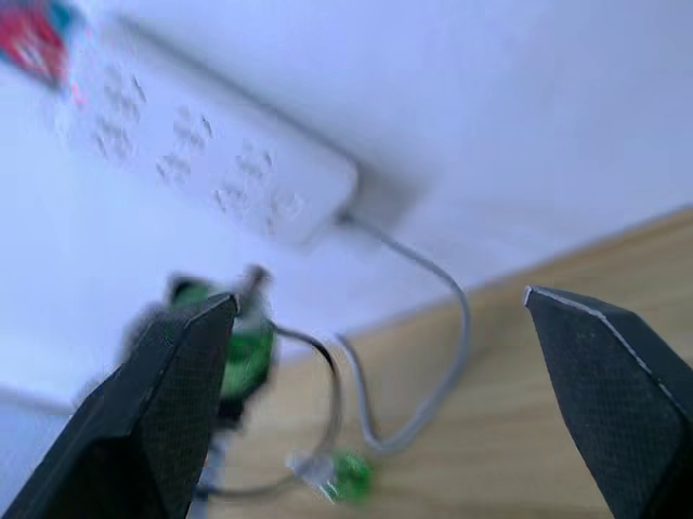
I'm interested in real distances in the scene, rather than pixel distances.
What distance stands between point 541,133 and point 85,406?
27.6cm

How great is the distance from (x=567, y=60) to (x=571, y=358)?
0.20 metres

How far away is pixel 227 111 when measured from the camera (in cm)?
25.6

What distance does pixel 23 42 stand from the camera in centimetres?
25.9

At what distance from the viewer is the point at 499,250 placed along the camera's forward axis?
0.35 meters

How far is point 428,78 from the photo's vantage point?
0.791 ft

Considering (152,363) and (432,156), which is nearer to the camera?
(152,363)

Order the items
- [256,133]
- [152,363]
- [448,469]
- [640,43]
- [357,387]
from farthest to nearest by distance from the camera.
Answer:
[357,387]
[448,469]
[256,133]
[640,43]
[152,363]

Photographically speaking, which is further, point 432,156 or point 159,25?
point 432,156

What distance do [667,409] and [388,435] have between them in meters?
0.37

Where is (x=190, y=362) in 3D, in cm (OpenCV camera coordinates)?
(-2.7, 1.8, 7.5)

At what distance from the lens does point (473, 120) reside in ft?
0.85

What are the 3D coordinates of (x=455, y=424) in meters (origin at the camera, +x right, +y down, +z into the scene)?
(0.090, 0.134, 0.345)

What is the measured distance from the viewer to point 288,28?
23.0 cm

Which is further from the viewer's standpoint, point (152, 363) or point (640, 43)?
point (640, 43)

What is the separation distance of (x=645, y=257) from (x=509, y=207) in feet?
0.31

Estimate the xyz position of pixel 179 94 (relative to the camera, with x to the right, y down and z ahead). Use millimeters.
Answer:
(-98, -99, 249)

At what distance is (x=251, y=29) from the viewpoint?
9.21 inches

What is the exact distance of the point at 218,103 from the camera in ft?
0.82

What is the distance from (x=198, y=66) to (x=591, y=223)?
296 mm

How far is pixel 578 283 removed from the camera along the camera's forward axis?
309 millimetres

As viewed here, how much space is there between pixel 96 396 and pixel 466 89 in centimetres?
24.3

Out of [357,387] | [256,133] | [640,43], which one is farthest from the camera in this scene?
[357,387]
